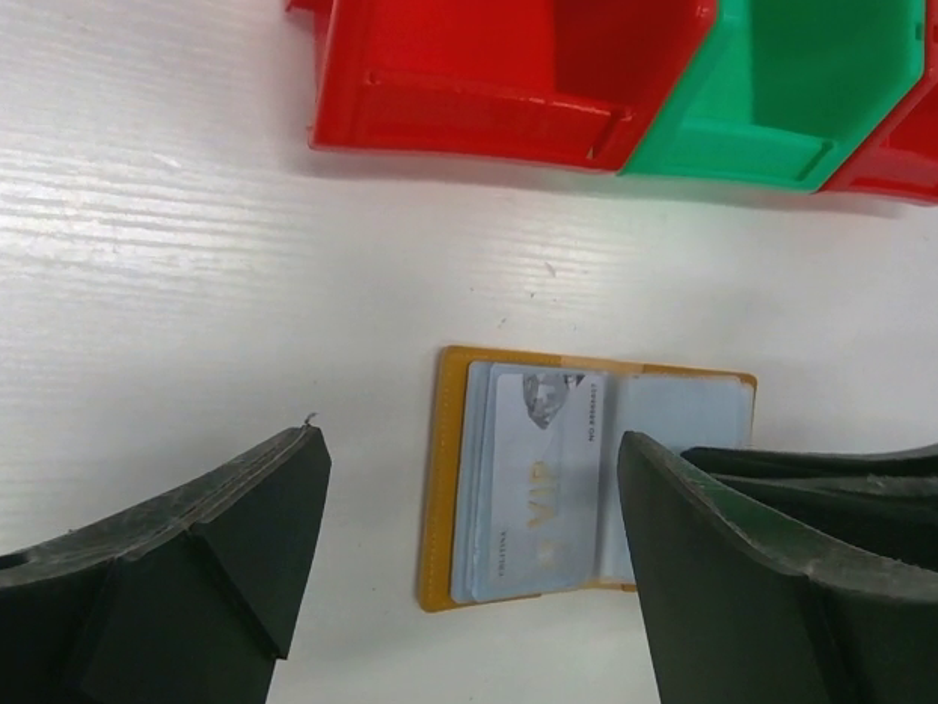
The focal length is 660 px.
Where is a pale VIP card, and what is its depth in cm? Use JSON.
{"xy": [549, 403], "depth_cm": 27.5}
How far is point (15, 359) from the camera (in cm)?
18.7
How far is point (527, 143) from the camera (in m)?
0.231
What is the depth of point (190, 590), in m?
0.084
